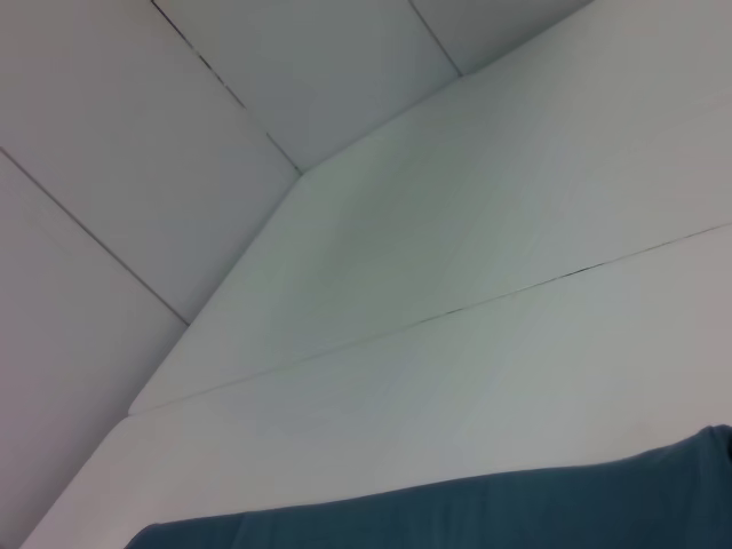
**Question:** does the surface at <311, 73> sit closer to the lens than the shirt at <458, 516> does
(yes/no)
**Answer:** No

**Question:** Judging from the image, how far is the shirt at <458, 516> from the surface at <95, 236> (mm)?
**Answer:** Roughly 850 mm

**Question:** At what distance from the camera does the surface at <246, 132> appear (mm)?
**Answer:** Roughly 1280 mm

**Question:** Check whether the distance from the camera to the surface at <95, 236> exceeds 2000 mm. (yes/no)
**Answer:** No

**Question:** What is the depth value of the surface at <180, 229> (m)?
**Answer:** Roughly 1.152 m

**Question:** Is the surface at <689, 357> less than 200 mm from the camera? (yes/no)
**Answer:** No

